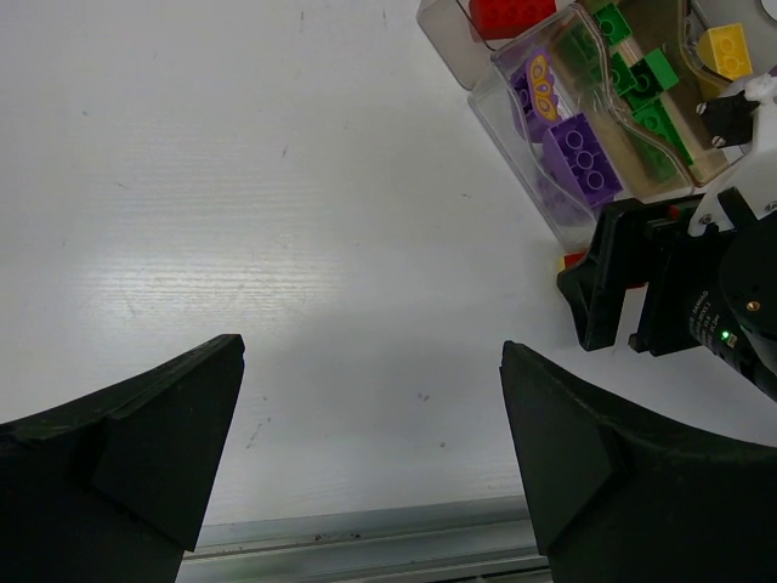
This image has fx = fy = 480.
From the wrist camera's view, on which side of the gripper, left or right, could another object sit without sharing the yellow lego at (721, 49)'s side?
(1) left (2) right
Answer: (1)
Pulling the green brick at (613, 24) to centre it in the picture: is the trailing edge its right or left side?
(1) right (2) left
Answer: (1)
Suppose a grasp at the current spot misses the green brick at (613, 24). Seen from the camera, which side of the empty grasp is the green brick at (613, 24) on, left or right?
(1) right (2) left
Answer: (1)
